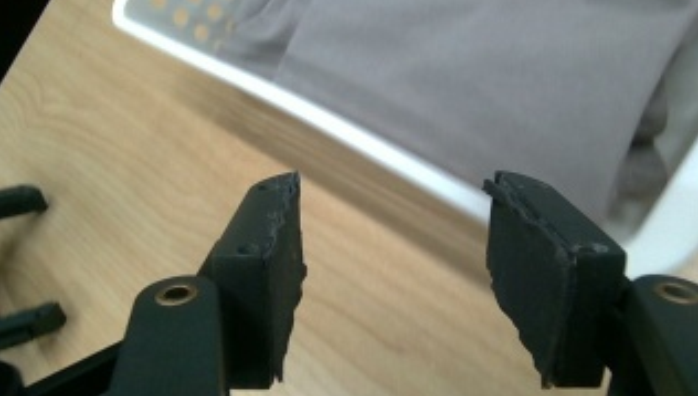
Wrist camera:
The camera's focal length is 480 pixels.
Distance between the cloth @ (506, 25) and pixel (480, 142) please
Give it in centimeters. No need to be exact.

5

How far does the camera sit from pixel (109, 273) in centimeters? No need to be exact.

30

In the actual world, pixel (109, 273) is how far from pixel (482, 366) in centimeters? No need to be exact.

23

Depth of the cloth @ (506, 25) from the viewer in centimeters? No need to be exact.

19

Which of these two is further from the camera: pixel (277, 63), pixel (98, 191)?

pixel (98, 191)

